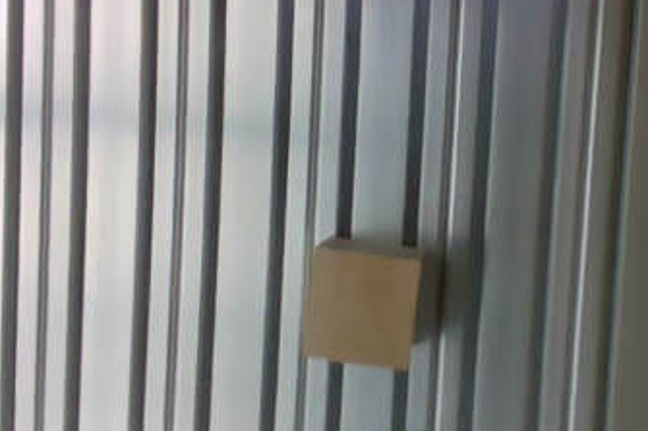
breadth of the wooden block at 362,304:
5.7 cm.
